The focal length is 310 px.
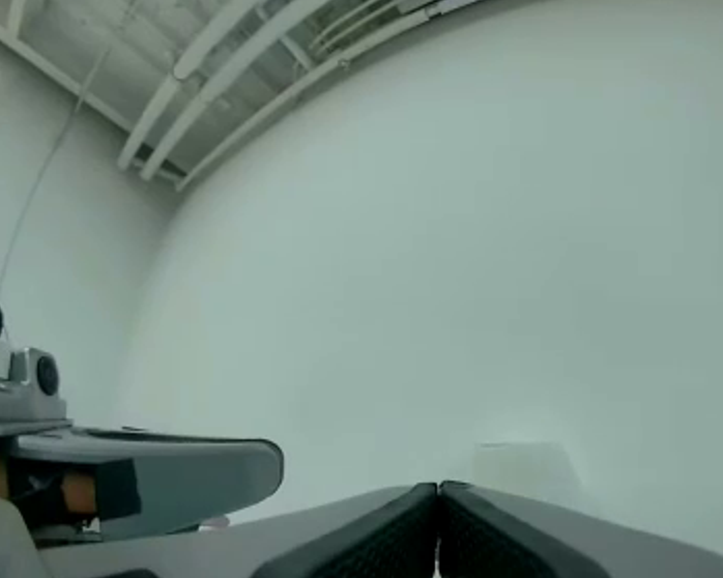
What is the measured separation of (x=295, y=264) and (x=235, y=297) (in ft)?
0.79

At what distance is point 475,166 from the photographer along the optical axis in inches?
20.01

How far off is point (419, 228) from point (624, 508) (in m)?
0.48

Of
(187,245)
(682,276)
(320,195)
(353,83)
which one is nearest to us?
(682,276)

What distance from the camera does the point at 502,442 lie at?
0.30 meters

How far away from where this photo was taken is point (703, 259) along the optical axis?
22.3cm

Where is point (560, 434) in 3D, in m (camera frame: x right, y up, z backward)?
(0.202, -0.152, -0.259)

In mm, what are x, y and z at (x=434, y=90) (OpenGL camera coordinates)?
(162, 515, -728)

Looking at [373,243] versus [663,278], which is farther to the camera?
[373,243]

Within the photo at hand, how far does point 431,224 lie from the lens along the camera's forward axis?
507mm

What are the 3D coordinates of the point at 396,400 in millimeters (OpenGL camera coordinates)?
(44, -151, -406)

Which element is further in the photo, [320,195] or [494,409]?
[320,195]

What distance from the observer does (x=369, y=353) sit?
472 millimetres

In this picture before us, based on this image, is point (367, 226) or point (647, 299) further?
point (367, 226)

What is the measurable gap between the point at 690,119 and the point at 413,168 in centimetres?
50.6

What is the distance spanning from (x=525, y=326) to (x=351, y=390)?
27.1 cm

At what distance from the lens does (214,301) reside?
3.055 feet

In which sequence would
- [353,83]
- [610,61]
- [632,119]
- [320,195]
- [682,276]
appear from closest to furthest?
[682,276] < [632,119] < [610,61] < [320,195] < [353,83]

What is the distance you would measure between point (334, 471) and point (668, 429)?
43.0 cm

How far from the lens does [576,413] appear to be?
25.8 centimetres

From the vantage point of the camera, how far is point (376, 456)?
1.275ft

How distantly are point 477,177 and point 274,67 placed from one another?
1.46 meters

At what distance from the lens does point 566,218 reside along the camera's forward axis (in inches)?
14.09
